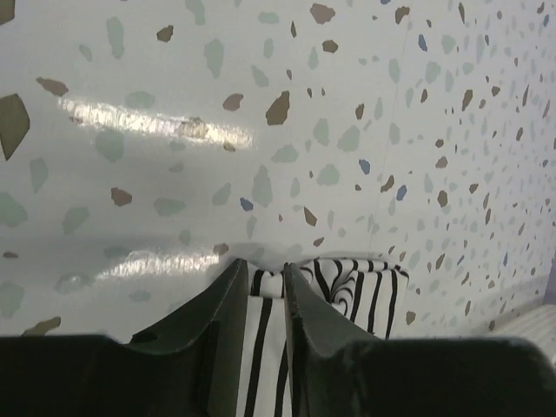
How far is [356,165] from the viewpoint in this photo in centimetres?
26.4

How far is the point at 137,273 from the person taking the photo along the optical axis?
18.3 centimetres

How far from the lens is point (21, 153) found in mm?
144

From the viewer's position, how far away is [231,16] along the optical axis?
18.5 cm

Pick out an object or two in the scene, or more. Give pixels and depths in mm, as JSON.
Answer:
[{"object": "glossy speckled white tabletop", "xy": [373, 95], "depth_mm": 260}]

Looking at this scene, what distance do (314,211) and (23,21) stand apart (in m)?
0.186

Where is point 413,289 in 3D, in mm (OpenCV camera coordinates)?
(134, 80, 346)

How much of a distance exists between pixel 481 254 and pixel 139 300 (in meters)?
0.407

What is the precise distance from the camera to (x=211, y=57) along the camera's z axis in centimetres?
18.4

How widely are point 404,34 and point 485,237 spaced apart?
10.98 inches

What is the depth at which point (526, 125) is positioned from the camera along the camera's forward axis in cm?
42.7

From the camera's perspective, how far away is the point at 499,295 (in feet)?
1.588

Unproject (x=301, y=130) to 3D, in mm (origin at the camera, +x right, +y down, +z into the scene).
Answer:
(12, -54, 227)

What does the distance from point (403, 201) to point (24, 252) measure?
0.276m

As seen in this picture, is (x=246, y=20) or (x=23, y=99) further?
(x=246, y=20)

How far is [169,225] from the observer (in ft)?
0.616

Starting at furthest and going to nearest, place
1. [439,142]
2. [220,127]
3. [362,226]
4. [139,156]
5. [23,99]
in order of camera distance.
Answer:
[439,142] > [362,226] > [220,127] > [139,156] > [23,99]

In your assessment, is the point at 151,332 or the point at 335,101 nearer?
the point at 151,332
